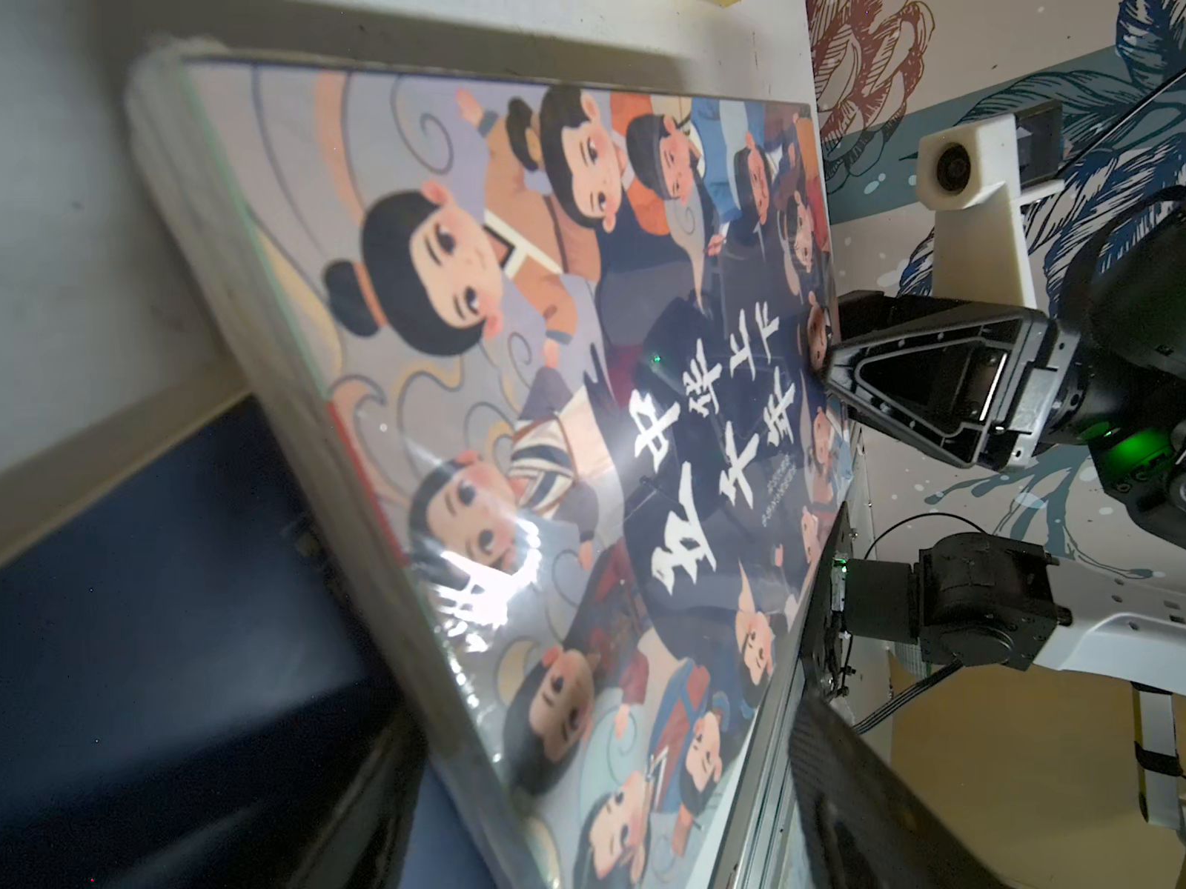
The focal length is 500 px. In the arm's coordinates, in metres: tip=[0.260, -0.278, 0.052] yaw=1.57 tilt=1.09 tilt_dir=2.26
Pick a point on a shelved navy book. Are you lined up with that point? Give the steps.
Shelved navy book: pixel (144, 698)
Where the gripper would land if lowered vertically: (598, 722)
Error right in the image ≈ -0.059 m
Error up in the image ≈ 0.015 m
Image right, in the arm's axes = (cos(yaw), sin(yaw)) = (cos(1.57), sin(1.57)) = (0.001, 1.000)
Image up, in the arm's axes = (-sin(yaw), cos(yaw)) = (-1.000, 0.001)
Move = error right × image right + error up × image up = -0.059 × (0.001, 1.000) + 0.015 × (-1.000, 0.001) = (-0.015, -0.059) m
New position = tip + move = (0.260, -0.278) + (-0.015, -0.059) = (0.245, -0.337) m
Length of the move = √((-0.015)² + (-0.059)²) = 0.061 m
Lined up (within 0.02 m)? 0.061 ≥ 0.02, so no
